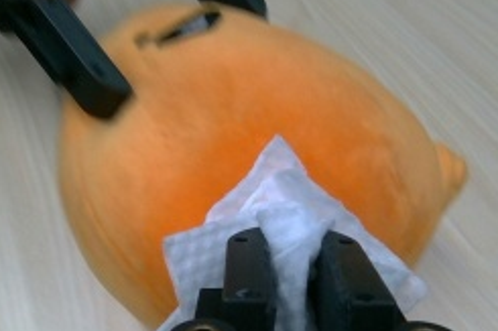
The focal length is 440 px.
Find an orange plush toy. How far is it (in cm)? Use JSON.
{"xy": [234, 84], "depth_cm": 13.3}
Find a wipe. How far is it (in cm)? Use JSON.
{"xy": [277, 202], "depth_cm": 9.3}
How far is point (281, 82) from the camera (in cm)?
13.1
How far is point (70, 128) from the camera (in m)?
0.148
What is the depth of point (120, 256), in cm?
10.7
